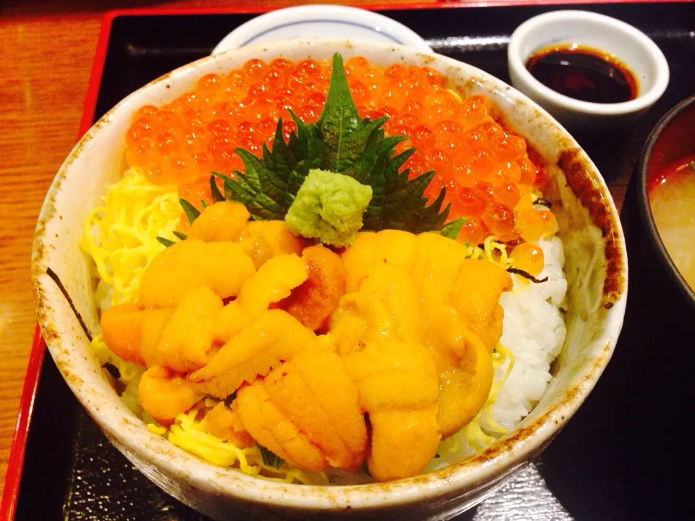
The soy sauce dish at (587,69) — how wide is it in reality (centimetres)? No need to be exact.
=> Best guess: 7cm.
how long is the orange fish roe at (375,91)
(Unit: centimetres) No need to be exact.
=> My estimate is 13cm.
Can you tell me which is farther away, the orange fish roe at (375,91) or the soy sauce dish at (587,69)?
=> That's the soy sauce dish.
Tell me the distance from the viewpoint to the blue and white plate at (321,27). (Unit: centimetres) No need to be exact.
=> About 37cm.
